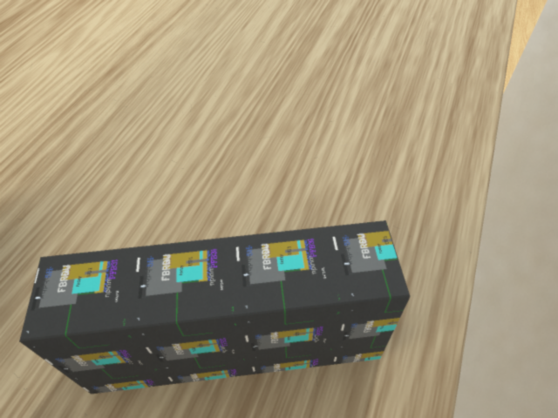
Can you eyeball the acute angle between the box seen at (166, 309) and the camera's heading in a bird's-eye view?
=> About 85 deg
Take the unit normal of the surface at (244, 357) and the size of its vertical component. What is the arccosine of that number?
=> About 90 deg
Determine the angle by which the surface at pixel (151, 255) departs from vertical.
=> About 90 deg
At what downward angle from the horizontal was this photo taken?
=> About 53 deg
